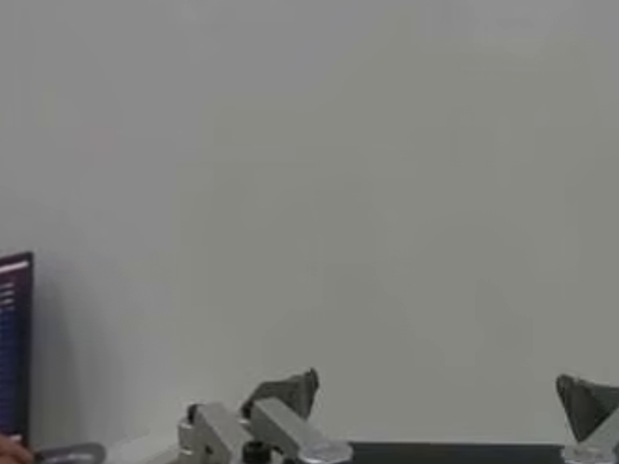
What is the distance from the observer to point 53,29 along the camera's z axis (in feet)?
2.728

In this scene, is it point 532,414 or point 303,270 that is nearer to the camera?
point 532,414

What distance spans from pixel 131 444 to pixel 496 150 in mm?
526

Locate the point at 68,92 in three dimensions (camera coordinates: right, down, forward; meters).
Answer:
(-0.292, -0.172, 0.821)

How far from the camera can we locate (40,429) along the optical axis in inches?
32.40

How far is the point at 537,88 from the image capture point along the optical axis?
634 mm

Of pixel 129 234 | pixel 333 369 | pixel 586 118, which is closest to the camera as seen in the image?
pixel 586 118

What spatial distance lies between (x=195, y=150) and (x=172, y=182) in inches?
1.85

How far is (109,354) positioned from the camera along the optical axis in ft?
2.613

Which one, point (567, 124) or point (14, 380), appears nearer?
point (567, 124)

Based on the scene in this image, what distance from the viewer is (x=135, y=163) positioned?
2.587 feet

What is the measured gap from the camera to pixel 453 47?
665 millimetres

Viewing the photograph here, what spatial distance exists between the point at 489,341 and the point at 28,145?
24.23 inches

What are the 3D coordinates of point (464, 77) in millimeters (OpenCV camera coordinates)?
(171, -170, 660)

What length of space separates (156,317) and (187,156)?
195 millimetres

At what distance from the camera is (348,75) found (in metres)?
0.704

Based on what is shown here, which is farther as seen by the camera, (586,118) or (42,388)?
(42,388)

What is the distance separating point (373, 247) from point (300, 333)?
5.13 inches

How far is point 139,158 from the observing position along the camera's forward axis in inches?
30.98

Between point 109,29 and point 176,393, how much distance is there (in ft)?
1.477

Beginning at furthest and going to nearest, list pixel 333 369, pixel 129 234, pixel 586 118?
pixel 129 234, pixel 333 369, pixel 586 118

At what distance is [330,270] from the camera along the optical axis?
2.317 feet

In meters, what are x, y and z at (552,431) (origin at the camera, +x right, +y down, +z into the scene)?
(0.259, 0.213, 0.622)
